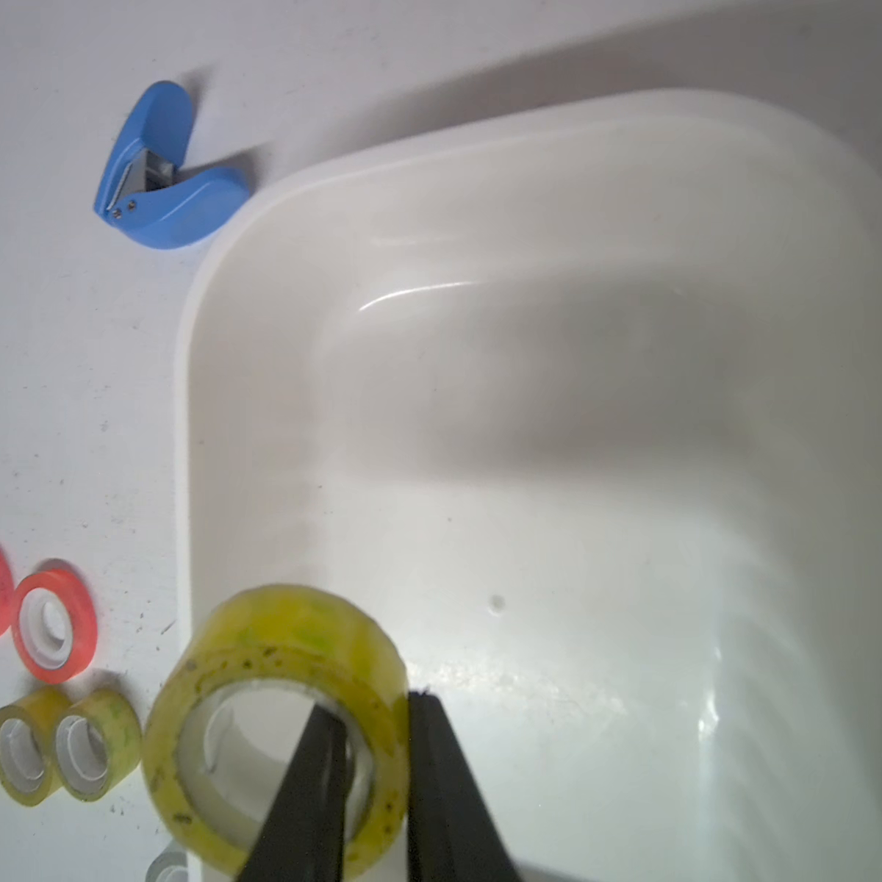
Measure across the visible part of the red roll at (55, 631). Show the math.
Physical span ≈ 5.3 cm
Opposite edges: (43, 571), (65, 680)
Span in pixels = √((65 - 43)² + (680 - 571)²) = 111 px
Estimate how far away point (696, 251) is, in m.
0.147
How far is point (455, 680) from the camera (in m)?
0.181
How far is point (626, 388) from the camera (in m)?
0.156
